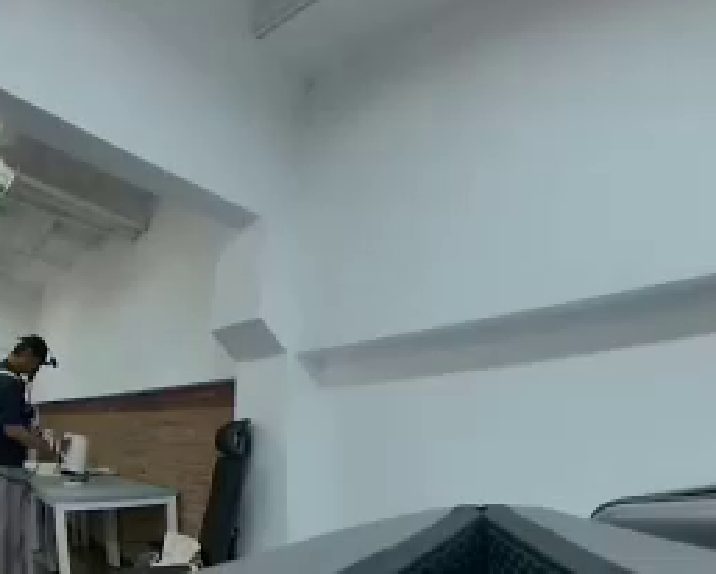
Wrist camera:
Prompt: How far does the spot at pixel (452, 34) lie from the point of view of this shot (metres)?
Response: approximately 2.04 m

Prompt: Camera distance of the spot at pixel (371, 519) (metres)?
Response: approximately 1.80 m

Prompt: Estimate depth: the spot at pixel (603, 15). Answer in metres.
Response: approximately 1.47 m

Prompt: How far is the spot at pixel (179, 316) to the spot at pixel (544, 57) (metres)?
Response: approximately 3.02 m

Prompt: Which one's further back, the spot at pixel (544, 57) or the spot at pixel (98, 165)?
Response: the spot at pixel (98, 165)

